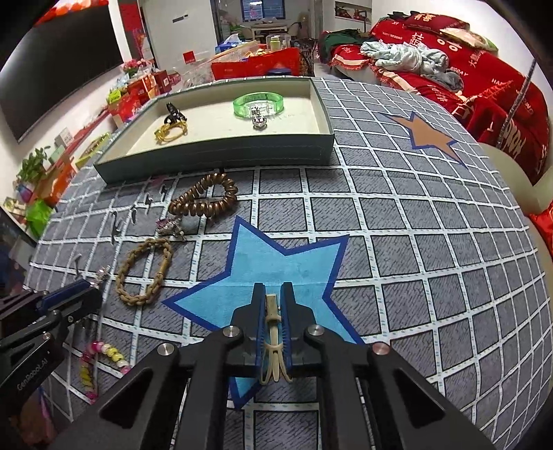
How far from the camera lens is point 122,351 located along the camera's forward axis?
11.2 cm

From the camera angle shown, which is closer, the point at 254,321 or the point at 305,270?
the point at 254,321

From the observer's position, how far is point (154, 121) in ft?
1.02

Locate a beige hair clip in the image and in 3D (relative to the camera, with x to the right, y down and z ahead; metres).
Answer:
(273, 332), at (0.002, 0.057, 0.117)

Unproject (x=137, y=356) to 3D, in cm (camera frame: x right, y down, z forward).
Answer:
(-9.4, 8.4, 11.1)

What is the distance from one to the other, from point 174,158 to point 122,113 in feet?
7.22

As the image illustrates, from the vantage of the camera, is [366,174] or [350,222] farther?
[366,174]

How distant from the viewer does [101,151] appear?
285 millimetres

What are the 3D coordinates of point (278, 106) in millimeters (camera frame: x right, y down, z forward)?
(11, -181, 257)

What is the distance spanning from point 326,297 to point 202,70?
34.20 inches

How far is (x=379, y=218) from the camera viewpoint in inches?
6.27

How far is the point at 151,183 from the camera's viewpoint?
0.20 metres

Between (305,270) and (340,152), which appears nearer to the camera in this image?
(305,270)

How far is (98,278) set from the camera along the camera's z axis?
0.469 ft

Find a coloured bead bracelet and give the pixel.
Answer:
[100,360]

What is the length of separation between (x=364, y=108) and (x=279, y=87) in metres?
0.15

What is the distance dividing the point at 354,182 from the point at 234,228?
11.6cm

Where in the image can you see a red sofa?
(484, 80)

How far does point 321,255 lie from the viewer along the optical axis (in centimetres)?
14.6

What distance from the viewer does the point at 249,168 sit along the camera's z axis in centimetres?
20.1
